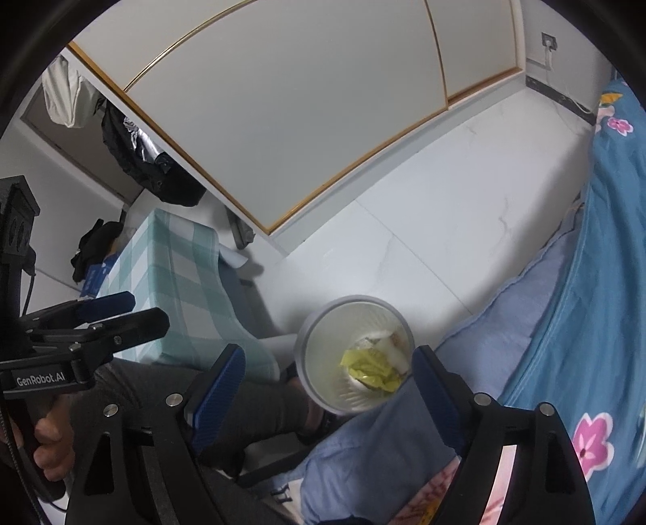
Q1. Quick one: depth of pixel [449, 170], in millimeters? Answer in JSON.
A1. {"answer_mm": 721}

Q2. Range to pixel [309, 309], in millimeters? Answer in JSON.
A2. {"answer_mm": 734}

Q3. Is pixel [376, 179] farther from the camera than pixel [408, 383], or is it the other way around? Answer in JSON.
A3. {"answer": "pixel [376, 179]"}

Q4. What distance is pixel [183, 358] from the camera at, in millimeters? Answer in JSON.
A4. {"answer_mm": 306}

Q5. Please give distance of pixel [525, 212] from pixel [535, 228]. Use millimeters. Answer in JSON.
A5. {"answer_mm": 62}

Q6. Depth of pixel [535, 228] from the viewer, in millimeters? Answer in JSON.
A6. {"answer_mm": 541}

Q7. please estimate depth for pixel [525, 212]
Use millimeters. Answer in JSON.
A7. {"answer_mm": 569}

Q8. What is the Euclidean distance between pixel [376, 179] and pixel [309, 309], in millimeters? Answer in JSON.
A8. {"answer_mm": 488}

